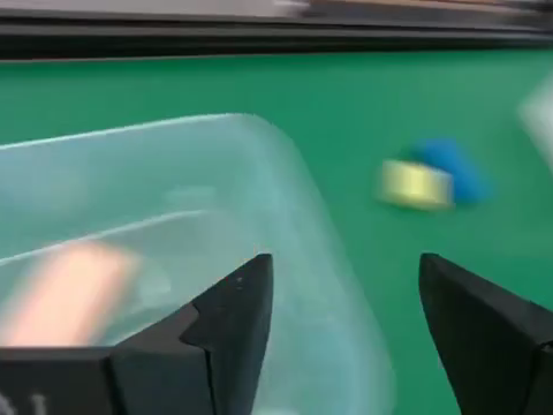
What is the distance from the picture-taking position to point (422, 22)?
370 mm

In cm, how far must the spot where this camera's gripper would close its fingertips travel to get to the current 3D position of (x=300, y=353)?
12.6

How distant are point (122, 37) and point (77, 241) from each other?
0.449 ft

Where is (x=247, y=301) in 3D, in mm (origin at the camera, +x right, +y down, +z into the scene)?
(-6, 20, 79)

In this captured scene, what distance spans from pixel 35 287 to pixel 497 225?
33.0cm

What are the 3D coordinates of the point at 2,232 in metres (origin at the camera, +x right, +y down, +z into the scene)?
(-0.134, 0.012, 0.196)

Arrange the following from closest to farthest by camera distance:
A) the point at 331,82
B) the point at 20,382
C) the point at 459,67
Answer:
1. the point at 20,382
2. the point at 331,82
3. the point at 459,67

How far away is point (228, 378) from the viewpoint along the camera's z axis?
7.0 cm

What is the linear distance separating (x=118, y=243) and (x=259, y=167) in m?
0.10

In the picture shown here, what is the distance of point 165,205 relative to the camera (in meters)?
0.23

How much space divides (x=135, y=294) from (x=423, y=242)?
20.2 centimetres

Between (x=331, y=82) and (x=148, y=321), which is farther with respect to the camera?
(x=331, y=82)

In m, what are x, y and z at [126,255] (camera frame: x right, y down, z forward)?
(-0.080, 0.026, 0.209)

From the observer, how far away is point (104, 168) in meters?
0.23

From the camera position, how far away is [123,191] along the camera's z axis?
223 mm

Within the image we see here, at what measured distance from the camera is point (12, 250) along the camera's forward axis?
0.19m

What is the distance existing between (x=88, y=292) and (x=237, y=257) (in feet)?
0.26

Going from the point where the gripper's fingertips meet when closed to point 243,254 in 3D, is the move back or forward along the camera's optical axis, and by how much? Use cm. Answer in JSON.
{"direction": "forward", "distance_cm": 12.3}

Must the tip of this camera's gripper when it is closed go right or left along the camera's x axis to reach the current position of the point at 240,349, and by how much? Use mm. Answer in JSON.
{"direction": "left", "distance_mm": 28}

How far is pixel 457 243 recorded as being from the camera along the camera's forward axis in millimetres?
288

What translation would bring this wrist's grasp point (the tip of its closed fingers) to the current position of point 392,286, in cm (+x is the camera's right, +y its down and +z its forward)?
(6.0, 3.5, 14.6)

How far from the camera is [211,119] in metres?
0.26

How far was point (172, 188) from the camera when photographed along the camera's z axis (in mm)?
233

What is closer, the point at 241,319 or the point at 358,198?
the point at 241,319

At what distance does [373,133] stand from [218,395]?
0.28 metres

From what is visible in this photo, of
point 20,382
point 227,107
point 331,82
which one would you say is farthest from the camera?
point 331,82

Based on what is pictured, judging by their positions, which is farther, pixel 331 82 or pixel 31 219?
pixel 331 82
